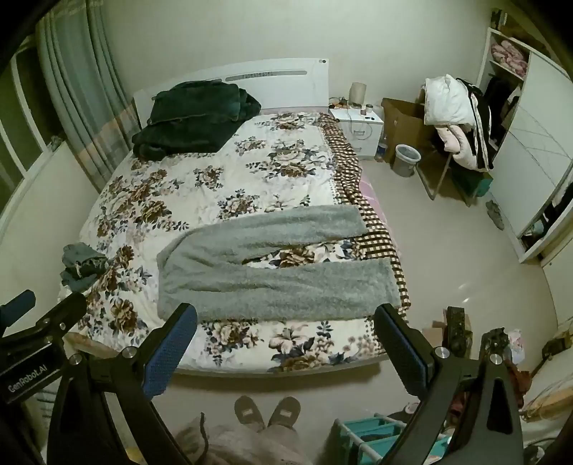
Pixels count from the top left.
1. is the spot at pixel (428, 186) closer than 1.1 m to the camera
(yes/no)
No.
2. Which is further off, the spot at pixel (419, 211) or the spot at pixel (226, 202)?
spot at pixel (419, 211)
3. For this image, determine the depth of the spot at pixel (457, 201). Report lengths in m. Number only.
1.65
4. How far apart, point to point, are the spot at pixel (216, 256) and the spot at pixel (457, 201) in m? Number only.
2.19
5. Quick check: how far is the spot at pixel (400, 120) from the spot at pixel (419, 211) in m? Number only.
0.81
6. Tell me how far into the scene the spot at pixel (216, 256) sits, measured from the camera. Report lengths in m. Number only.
0.83
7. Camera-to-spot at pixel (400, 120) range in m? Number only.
1.49
